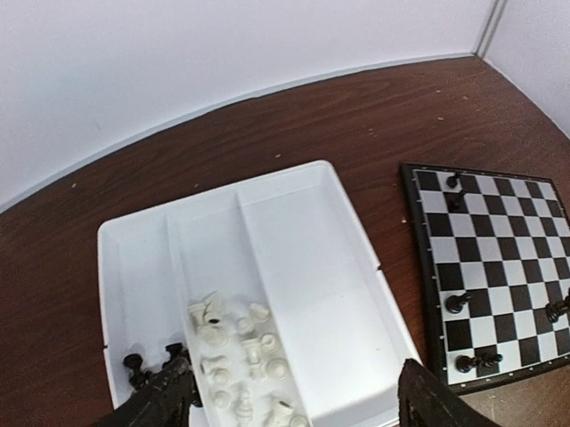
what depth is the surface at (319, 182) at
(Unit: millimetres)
About 347 mm.
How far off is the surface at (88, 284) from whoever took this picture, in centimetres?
Roughly 29.3 cm.
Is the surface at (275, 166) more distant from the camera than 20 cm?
yes
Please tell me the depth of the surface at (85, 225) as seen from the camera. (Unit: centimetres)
Roughly 33.3 cm.
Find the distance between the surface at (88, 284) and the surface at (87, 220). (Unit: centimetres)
About 9.4 cm, straight-line.
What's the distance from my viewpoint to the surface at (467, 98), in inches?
Somewhere near 18.7 in.
